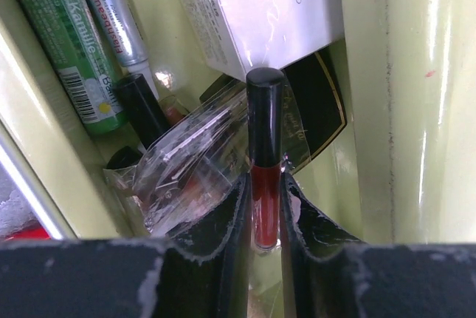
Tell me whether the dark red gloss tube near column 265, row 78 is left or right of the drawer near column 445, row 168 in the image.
left
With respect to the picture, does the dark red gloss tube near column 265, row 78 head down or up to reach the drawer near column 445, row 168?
down
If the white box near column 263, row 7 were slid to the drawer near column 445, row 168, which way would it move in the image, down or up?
down
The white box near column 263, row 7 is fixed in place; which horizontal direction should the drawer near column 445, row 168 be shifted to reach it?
left
